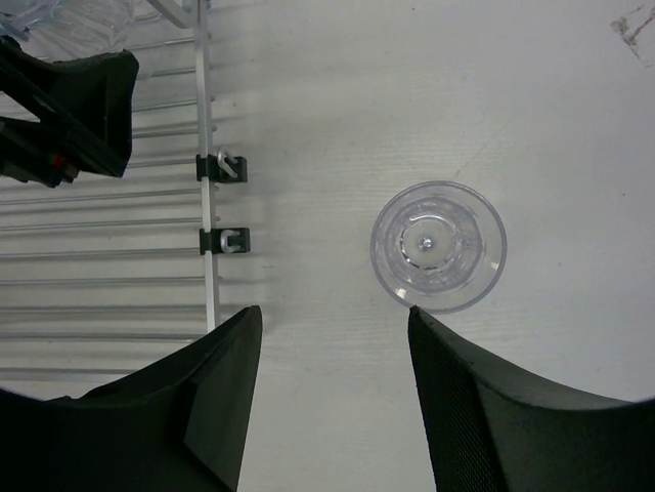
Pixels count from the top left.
closest between point x=78, y=313 and point x=223, y=241:
point x=223, y=241
nearest to cam (point x=323, y=21|point x=90, y=361):
point x=323, y=21
point x=91, y=283 depth value:
39 centimetres
point x=344, y=433 observed depth:
36 centimetres
point x=223, y=241 to point x=541, y=185 dist:
25 centimetres
point x=541, y=185 camera depth:
32 centimetres
line length point x=91, y=283 to point x=344, y=433:
28 centimetres
point-to-point distance point x=78, y=313–point x=323, y=21:
36 centimetres
